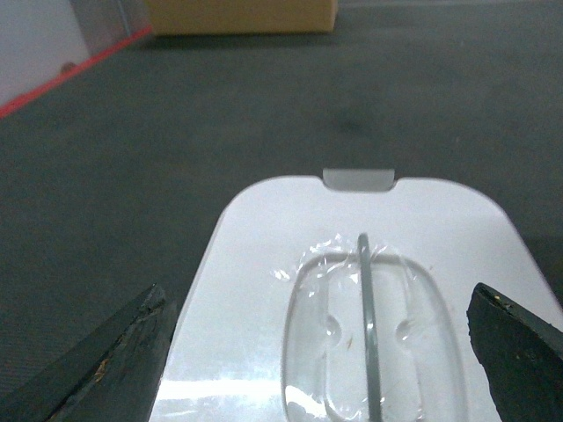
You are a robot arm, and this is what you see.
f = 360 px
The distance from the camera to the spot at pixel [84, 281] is 266 mm.
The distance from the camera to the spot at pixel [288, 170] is 375 mm.
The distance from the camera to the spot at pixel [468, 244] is 232 mm.
